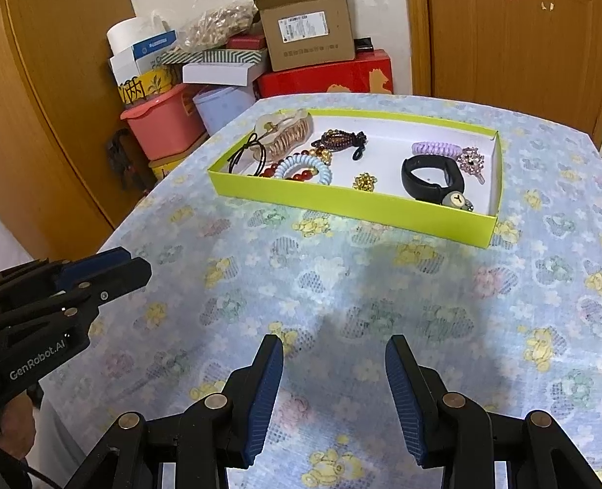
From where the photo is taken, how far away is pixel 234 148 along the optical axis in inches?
13.09

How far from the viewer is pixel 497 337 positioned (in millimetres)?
150

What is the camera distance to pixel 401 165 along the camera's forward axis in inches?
11.28

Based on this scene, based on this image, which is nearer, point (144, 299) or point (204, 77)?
point (144, 299)

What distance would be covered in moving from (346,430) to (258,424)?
87 millimetres

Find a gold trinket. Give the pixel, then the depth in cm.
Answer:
(366, 181), 27.5 cm

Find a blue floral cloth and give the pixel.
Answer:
[554, 312]

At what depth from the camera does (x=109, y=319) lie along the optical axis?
23.8cm

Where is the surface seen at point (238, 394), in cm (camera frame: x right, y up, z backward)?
(-2.0, -4.5, -8.1)

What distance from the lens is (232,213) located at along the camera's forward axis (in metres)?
0.294

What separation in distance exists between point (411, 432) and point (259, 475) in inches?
4.33

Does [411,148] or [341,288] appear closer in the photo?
[341,288]

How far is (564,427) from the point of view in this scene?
96 mm

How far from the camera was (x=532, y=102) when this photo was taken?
77.6cm

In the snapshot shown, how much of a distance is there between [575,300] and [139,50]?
109.0cm

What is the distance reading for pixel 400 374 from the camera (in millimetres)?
91

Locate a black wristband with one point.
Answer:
[427, 180]

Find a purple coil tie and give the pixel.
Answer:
(436, 148)

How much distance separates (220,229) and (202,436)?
234mm

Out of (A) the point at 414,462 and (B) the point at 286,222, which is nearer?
(A) the point at 414,462

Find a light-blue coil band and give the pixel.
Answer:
(307, 170)

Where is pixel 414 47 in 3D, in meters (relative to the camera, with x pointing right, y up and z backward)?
(0.348, 0.660, -0.783)

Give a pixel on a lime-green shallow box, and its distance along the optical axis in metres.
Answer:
(353, 202), 0.231 metres
